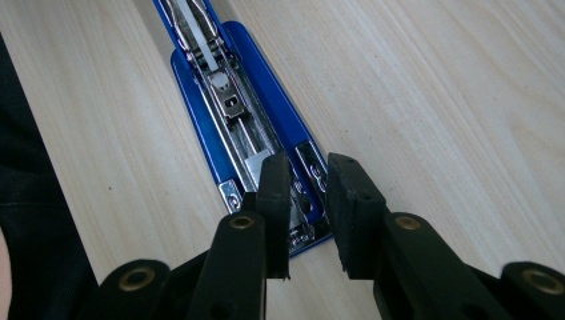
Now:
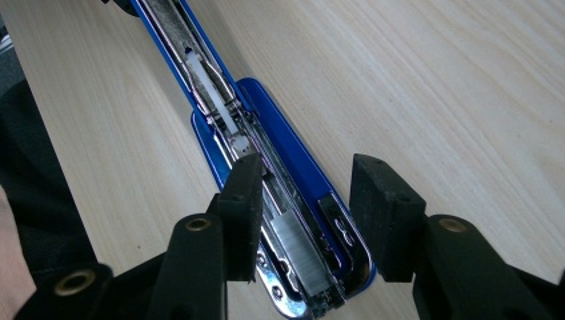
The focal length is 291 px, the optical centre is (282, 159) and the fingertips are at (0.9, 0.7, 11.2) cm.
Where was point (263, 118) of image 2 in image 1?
[245, 62]
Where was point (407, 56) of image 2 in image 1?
[396, 13]
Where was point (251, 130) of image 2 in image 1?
[232, 69]
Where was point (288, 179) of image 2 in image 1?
[266, 122]
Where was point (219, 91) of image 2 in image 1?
[202, 30]
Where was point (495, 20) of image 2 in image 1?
out of view
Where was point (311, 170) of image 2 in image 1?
[290, 117]
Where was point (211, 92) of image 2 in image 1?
[194, 30]
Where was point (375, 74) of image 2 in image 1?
[362, 28]
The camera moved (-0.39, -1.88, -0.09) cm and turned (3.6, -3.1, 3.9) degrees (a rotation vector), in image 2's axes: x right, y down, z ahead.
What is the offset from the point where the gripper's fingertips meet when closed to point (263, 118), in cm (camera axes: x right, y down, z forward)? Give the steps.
Same point in image 1: (245, 62)
Lens distortion: small
Without the rotation = (245, 62) rotated by (-3.6, 3.1, -3.9) degrees = (256, 85)
Shift in y = 85 − 118 = -33 px
Pixels from centre = 85 − 159 = -74 px
Depth = (focal length × move down − pixels from centre × move ahead) ÷ shift = (291 × (-1.88) − (-74) × (-0.09)) ÷ (-33) = (-547.08 − 6.66) ÷ (-33) = -553.74 ÷ (-33) = 16.8 cm
Right of the camera = (x − centre x) × depth ÷ focal length = (263 − 282) × 16.8 ÷ 291 = -1.1 cm
Down from the camera = (y − centre y) × depth ÷ focal length = (118 − 159) × 16.8 ÷ 291 = -2.4 cm
From the fingertips = (right, down, depth) − fingertips = (-1.1, -2.4, 16.8) − (0.9, 0.7, 11.2) = (-2.0, -3.1, 5.6) cm
Is that point where the fingertips would close? no
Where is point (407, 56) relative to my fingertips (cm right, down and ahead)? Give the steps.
Same point in image 1: (396, 13)
Lens distortion: small
Without the rotation = (396, 13) rotated by (-3.6, 3.1, -3.9) degrees = (401, 25)
Shift in y = 25 − 56 = -31 px
Pixels from centre = 25 − 159 = -134 px
Depth = (focal length × move down − pixels from centre × move ahead) ÷ shift = (291 × (-1.88) − (-134) × (-0.09)) ÷ (-31) = (-547.08 − 12.06) ÷ (-31) = -559.14 ÷ (-31) = 18.0 cm
Right of the camera = (x − centre x) × depth ÷ focal length = (407 − 282) × 18.0 ÷ 291 = 7.7 cm
Down from the camera = (y − centre y) × depth ÷ focal length = (56 − 159) × 18.0 ÷ 291 = -6.4 cm
From the fingertips = (right, down, depth) − fingertips = (7.7, -6.4, 18.0) − (0.9, 0.7, 11.2) = (6.8, -7.1, 6.8) cm
Is that point where the fingertips would close? no
